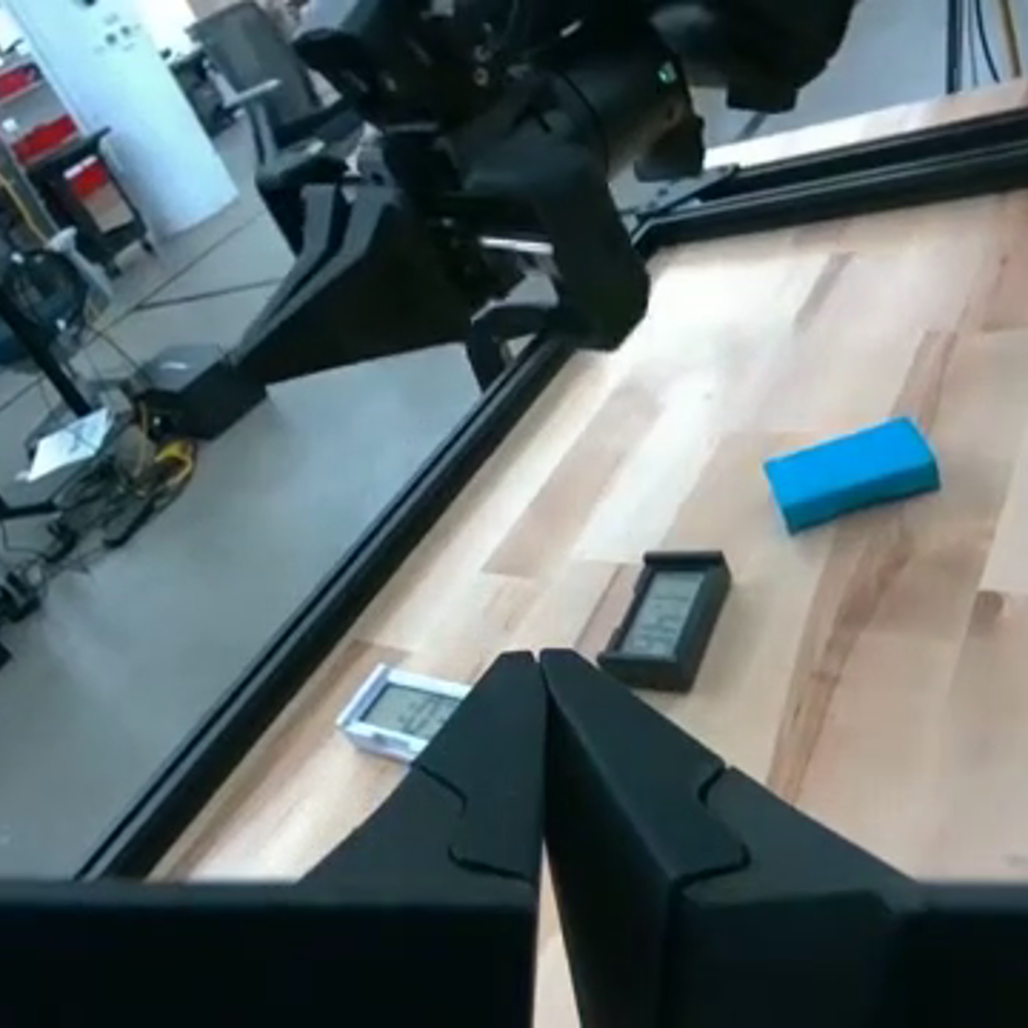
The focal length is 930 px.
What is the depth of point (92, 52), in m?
4.655
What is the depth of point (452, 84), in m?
0.301
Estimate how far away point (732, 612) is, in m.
0.365
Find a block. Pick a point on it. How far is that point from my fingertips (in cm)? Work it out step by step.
Where the fingertips would meet: at (542, 684), depth ≈ 11.0 cm
Block: at (849, 475), depth ≈ 37.4 cm
Ahead = object depth - fingertip depth = 37.4 - 11.0 = 26.4 cm
Right of the fingertips ≈ 14.9 cm
Down from the fingertips ≈ -3.8 cm
Straight-line distance = √(ahead² + right² + down²) = √(26.4² + 14.9² + (-3.8)²) = 30.6 cm
